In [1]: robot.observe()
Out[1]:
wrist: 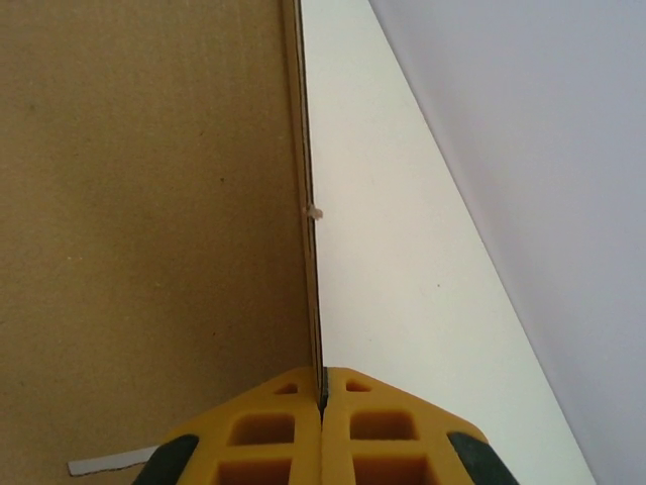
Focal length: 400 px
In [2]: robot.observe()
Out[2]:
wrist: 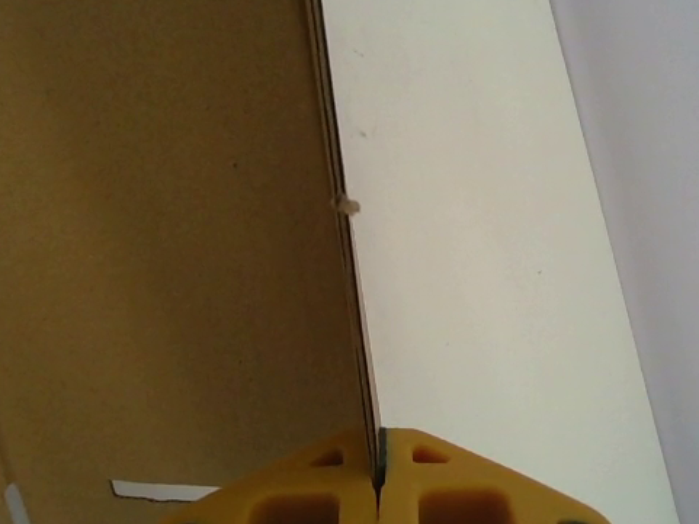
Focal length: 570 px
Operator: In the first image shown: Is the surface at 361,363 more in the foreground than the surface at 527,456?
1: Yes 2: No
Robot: 1
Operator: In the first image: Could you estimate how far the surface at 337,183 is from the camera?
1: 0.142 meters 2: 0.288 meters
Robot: 2
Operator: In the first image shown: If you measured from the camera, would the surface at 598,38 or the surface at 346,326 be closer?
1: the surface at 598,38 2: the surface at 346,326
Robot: 2
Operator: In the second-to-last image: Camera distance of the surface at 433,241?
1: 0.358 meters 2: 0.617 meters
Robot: 1
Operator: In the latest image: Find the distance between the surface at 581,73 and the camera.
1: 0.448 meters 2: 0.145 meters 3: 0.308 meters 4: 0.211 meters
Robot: 1
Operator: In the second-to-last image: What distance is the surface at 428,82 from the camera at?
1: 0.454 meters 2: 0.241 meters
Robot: 1
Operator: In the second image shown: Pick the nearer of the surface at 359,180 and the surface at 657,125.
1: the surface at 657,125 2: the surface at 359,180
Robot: 2
